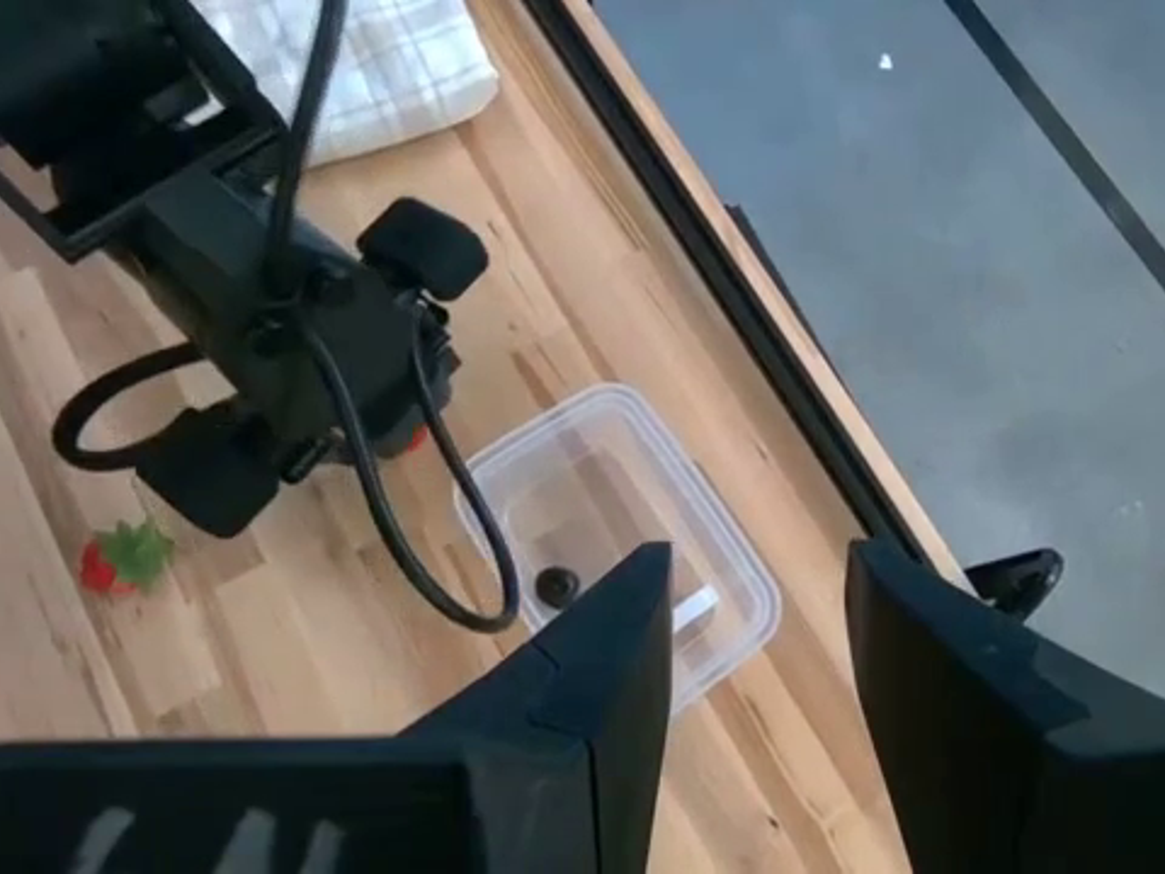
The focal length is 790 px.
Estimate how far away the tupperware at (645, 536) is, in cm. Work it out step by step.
Physical span ≈ 14.0 cm
Endpoints: (525, 622), (713, 488)
Span in the image = sqrt((713 - 525)^2 + (622 - 488)^2) = 231 px
Distance = focal length * physical span / span in the image = 790 * 14.0 / 231 = 47.9 cm
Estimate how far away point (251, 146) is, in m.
0.27
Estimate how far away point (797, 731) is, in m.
0.47
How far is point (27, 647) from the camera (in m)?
0.41
